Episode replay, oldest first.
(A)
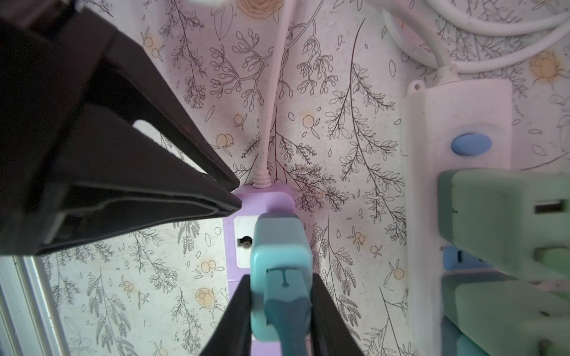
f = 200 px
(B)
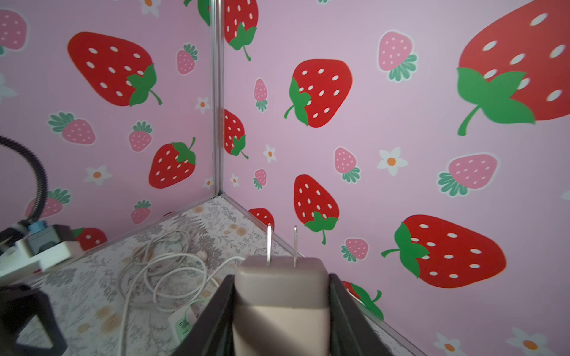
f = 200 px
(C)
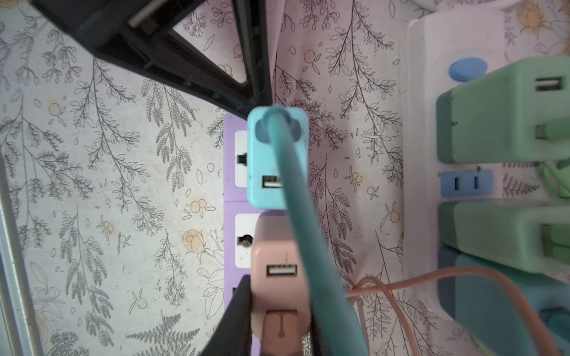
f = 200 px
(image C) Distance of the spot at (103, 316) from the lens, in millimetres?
Roughly 166 mm.
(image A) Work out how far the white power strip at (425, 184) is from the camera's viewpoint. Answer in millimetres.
It's 127 mm away.
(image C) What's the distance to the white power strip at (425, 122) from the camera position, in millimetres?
Somewhere near 129 mm.
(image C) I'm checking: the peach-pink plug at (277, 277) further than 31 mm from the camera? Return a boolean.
true
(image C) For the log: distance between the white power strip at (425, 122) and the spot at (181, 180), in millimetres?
Roughly 179 mm in a straight line.
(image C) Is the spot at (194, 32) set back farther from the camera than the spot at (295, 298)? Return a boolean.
true
